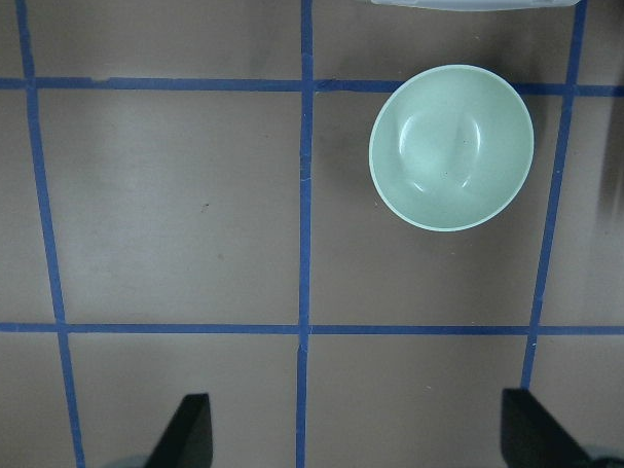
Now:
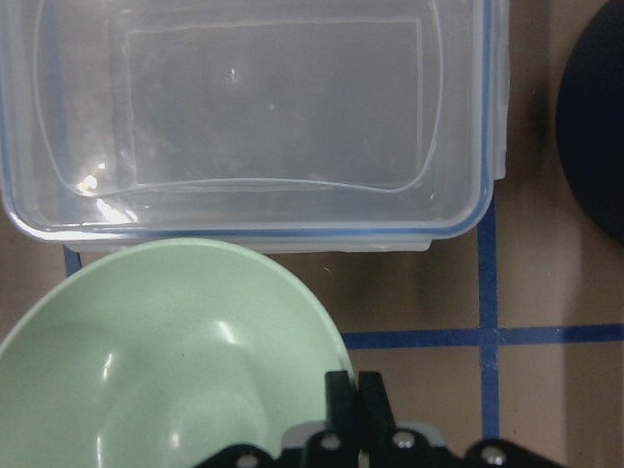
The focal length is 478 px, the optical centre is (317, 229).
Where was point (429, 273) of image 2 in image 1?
[540, 44]
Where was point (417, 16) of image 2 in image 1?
out of view
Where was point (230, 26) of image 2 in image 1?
out of view
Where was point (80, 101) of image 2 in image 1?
out of view
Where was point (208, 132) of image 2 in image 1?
out of view
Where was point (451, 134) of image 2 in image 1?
out of view
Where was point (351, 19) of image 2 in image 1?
out of view
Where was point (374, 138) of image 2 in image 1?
out of view
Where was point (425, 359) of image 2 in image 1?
[529, 103]
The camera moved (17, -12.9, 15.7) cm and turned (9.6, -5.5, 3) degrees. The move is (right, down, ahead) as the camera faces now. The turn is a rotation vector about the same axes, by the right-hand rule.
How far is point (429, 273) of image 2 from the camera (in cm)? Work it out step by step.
Match in image 1: (540, 44)
Lens distortion: small
Corrected for the turn = (540, 44) rotated by (-9.6, 5.5, -3) degrees = (577, 112)
Disparity in y = 112 − 273 = -161 px
Pixels from centre = 112 − 229 = -117 px
Depth = (focal length × move down − pixels from centre × move ahead) / disparity = (478 × (-12.9) − (-117) × 15.7) / (-161) = (-6166.2 − (-1836.9)) / (-161) = -4329.3 / (-161) = 26.9 cm
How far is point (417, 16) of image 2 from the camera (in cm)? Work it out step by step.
Match in image 1: out of view, so can't triangulate
Depth by eye ≈ 25.6 cm
